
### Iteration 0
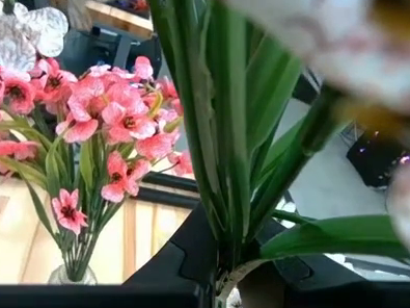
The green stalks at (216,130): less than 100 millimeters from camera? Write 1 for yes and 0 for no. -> 1
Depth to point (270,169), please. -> 78 millimeters
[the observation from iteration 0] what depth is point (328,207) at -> 2455 millimeters

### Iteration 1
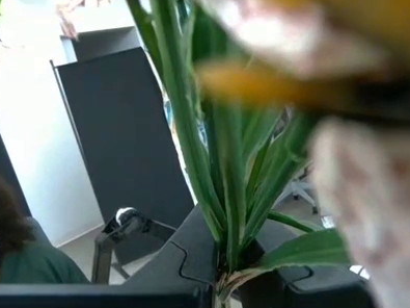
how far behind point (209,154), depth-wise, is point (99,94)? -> 2463 millimeters
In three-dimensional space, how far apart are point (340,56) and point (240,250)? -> 48 millimeters
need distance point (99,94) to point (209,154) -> 2628 millimeters
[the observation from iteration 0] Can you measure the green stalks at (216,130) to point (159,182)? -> 660 millimeters
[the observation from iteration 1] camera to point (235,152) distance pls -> 75 millimeters

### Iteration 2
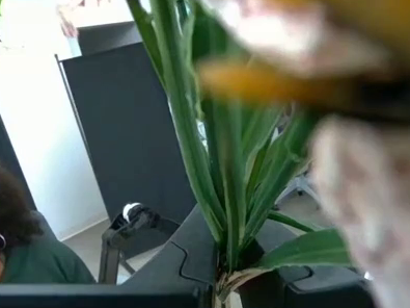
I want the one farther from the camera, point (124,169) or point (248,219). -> Point (124,169)

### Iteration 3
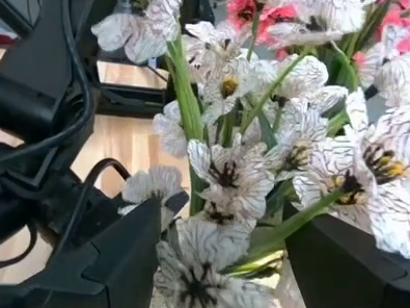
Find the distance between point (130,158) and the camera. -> 525 millimeters
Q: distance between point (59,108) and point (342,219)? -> 225 millimeters
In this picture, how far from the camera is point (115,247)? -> 72 millimeters
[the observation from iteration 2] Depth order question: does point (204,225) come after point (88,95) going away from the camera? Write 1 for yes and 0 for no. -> 0
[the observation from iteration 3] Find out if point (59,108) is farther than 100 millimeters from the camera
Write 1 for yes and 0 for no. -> 1
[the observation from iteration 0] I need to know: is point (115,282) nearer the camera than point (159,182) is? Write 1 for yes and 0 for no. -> 1
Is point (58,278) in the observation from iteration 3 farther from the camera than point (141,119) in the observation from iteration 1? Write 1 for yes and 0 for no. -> 0
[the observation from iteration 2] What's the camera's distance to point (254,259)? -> 75 millimeters
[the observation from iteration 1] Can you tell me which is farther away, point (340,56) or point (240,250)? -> Point (240,250)
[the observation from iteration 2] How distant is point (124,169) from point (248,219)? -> 2578 millimeters
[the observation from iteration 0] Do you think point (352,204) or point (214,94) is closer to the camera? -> Point (214,94)
